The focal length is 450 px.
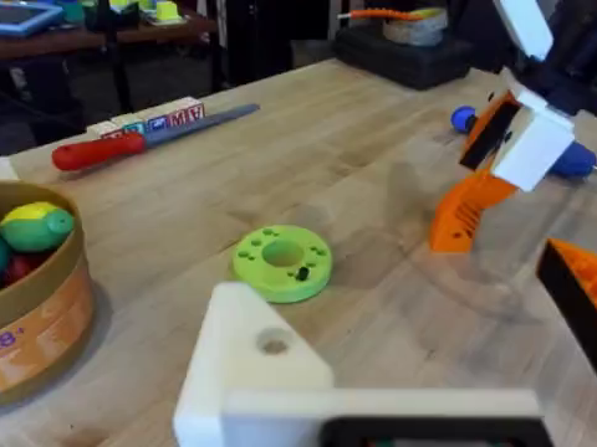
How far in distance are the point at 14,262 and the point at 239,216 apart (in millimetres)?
216

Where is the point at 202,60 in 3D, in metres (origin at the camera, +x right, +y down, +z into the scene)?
(-0.717, -1.228, 3.479)

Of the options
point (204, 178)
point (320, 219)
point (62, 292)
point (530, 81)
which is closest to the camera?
point (62, 292)

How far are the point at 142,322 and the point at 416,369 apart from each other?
0.216 meters

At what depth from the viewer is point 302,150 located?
610 millimetres

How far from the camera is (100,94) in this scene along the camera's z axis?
9.466ft

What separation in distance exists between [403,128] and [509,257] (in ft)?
0.985

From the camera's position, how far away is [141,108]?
2.732m

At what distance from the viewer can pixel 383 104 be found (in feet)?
2.461

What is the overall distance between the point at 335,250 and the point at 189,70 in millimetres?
3164

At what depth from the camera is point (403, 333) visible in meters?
0.361

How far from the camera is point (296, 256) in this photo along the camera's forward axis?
0.422m

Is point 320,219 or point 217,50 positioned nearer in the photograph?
point 320,219

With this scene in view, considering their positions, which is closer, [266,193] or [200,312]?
[200,312]

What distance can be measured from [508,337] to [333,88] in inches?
22.11

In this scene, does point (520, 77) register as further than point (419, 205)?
No

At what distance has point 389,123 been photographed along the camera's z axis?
2.268 ft

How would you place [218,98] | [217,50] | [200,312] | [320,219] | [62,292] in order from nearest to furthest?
[62,292] < [200,312] < [320,219] < [218,98] < [217,50]

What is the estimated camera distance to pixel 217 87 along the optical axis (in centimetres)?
285.8

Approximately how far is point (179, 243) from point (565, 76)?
354mm

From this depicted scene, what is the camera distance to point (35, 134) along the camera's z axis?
1.455 m

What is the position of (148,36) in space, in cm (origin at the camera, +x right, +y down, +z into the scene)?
(-45.0, -56.6, 141.4)

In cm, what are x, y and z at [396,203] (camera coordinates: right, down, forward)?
(11.3, -2.4, 51.3)
